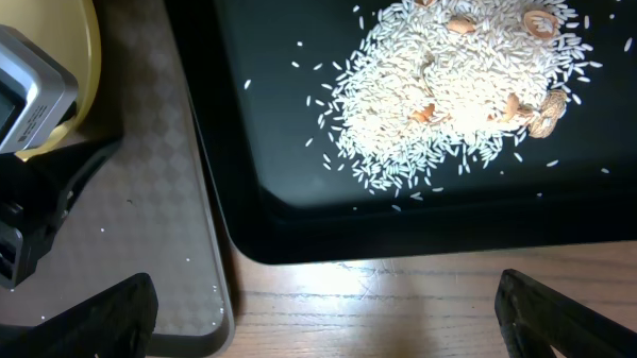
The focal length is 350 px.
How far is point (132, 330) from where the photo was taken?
8.8cm

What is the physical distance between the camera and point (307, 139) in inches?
8.89

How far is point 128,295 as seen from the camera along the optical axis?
8.6 centimetres

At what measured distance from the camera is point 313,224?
0.798 ft

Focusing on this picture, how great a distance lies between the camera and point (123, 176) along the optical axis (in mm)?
261

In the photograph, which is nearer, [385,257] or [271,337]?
[385,257]

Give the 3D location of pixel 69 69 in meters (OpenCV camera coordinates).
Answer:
(-0.173, -0.076, 0.237)

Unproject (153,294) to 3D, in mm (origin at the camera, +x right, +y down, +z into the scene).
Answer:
(-48, 33, 99)

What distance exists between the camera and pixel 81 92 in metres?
0.235

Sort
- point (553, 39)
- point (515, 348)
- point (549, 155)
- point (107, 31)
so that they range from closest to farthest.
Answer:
point (515, 348) < point (553, 39) < point (549, 155) < point (107, 31)

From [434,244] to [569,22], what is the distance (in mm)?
138

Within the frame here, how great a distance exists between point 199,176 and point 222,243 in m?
0.056

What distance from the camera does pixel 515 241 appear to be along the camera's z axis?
18.6 cm

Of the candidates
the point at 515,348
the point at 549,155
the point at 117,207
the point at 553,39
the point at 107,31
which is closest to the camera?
the point at 515,348

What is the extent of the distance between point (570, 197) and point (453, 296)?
0.332ft

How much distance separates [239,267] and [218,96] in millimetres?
135

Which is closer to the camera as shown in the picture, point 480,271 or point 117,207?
point 480,271

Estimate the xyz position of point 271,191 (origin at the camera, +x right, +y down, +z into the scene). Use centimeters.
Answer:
(-3.3, 0.9, 24.3)

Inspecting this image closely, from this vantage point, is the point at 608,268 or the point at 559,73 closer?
the point at 559,73

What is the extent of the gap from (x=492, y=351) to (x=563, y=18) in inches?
8.93

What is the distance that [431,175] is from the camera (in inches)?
8.62

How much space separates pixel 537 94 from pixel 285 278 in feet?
0.685

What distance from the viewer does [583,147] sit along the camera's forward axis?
0.198 m
